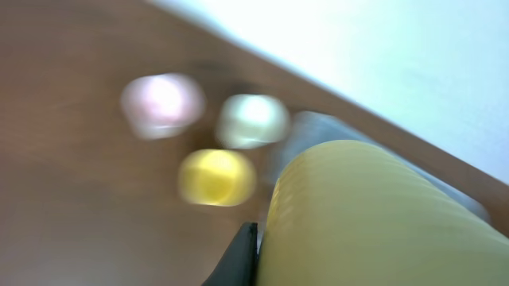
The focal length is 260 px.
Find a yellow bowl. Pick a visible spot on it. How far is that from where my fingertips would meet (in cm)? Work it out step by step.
Where the fingertips would meet: pixel (253, 234), depth ≈ 9.5 cm
Yellow bowl: pixel (216, 175), depth ≈ 37.2 cm
Forward = object depth - fingertip depth = 37.2 - 9.5 = 27.7 cm
Right of the fingertips ≈ -5.6 cm
Down from the fingertips ≈ 1.3 cm
Total distance = √(forward² + right² + down²) = √(27.7² + (-5.6)² + 1.3²) = 28.3 cm
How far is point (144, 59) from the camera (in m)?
0.462
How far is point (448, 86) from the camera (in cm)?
52.4
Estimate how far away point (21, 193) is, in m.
0.330
